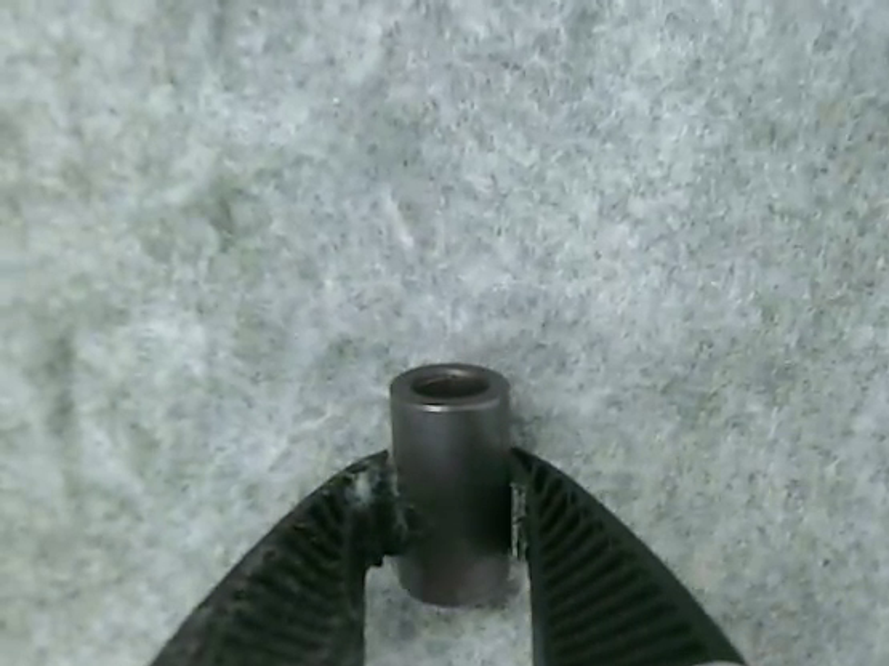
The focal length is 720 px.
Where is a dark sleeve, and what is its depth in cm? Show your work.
Location: (450, 465)
Edges: (449, 363), (457, 605)
Span in pixels = √((457 - 449)² + (605 - 363)²) = 242 px
Real span ≈ 3.9 cm
Depth = focal length · real span / span in pixels = 720 · 3.9 / 242 = 11.6 cm
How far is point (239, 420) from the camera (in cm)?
11.8
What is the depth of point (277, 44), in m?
0.115
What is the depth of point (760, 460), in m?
0.138
